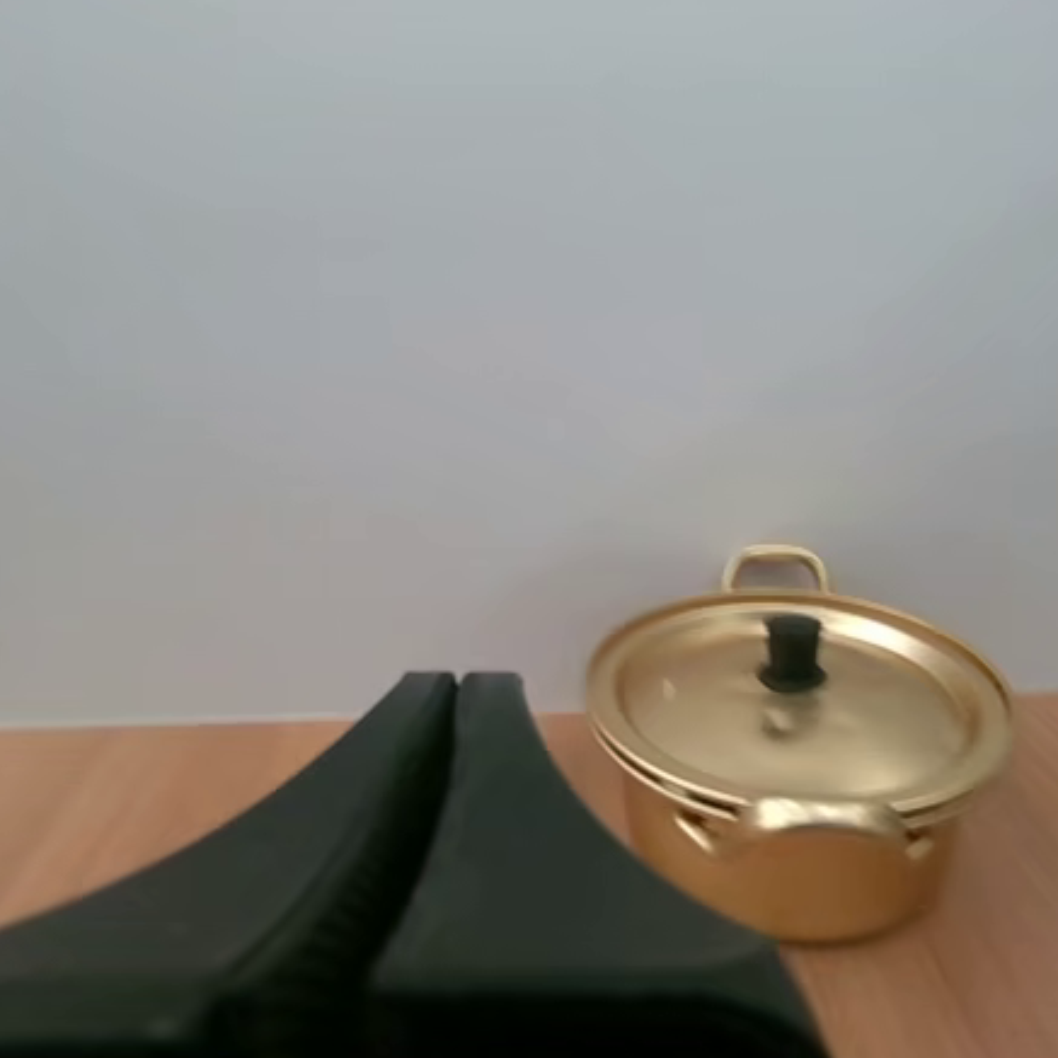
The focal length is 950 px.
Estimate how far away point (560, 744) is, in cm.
48.1
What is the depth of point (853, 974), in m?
0.34
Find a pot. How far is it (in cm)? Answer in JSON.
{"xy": [802, 739], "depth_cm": 34.9}
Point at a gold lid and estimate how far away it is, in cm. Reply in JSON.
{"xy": [705, 703], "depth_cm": 37.9}
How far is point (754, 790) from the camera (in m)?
0.32
